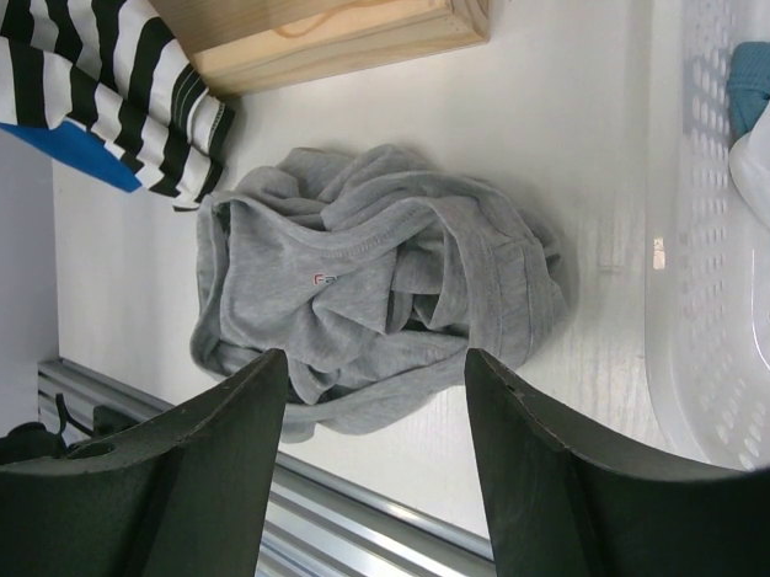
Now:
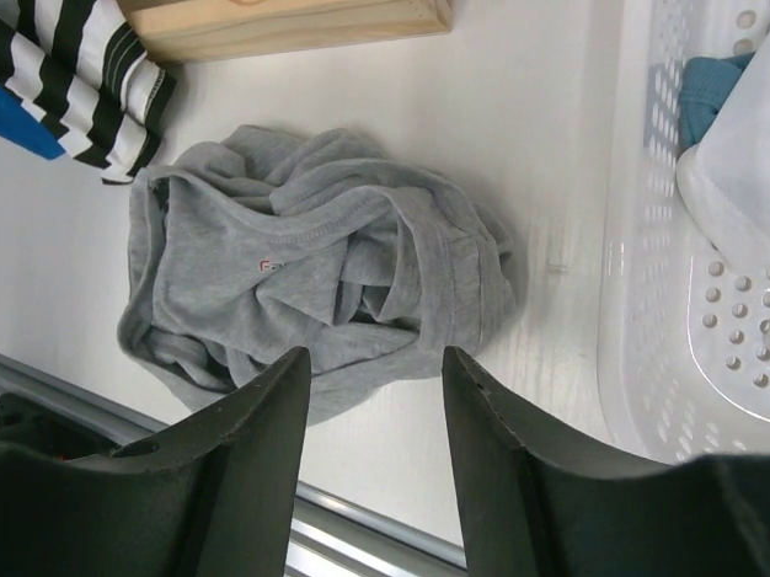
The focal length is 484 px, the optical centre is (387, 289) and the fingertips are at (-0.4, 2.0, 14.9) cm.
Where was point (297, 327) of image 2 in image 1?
[351, 337]
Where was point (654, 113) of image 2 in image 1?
[695, 105]
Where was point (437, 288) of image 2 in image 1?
[483, 293]
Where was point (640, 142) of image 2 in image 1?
[677, 136]
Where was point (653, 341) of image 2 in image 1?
[712, 339]
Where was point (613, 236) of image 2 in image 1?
[654, 233]
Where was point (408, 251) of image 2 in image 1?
[454, 259]
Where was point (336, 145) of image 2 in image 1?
[382, 161]
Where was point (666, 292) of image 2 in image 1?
[725, 287]
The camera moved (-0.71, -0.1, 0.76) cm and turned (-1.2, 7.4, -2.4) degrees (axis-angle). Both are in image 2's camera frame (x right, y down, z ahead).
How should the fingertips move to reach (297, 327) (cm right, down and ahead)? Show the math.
Match in image 1: (351, 337)
Lens distortion: small, but the point shifts too little to triangulate reliably
Estimated depth ≈ 26.7 cm
Right of the camera = (x - centre x) * depth / focal length = (297 - 387) * 26.7 / 484 = -5.0 cm
Down from the camera = (y - centre y) * depth / focal length = (327 - 289) * 26.7 / 484 = 2.1 cm
Offset = (right, down, depth) - fingertips = (-5.0, 2.1, 26.7) - (-0.4, 2.0, 14.9) = (-4.6, 0.1, 11.8) cm
Is that point where the fingertips would close? no
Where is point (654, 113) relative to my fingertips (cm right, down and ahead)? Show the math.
Match in image 1: (695, 105)
Lens distortion: small
Corrected for the turn = (695, 105) rotated by (1.2, -7.4, 2.4) degrees = (622, 118)
Shift in x = 622 - 654 = -32 px
Pixels from centre = 622 - 387 = 235 px
Depth = (focal length * move right - pixels from centre * move ahead) / shift = (484 * (-0.71) - 235 * 0.76) / (-32) = (-343.64 - 178.6) / (-32) = -522.24 / (-32) = 16.3 cm
Right of the camera = (x - centre x) * depth / focal length = (654 - 387) * 16.3 / 484 = 9.0 cm
Down from the camera = (y - centre y) * depth / focal length = (113 - 289) * 16.3 / 484 = -5.9 cm
Offset = (right, down, depth) - fingertips = (9.0, -5.9, 16.3) - (-0.4, 2.0, 14.9) = (9.4, -7.9, 1.4) cm
Is that point where the fingertips would close? no
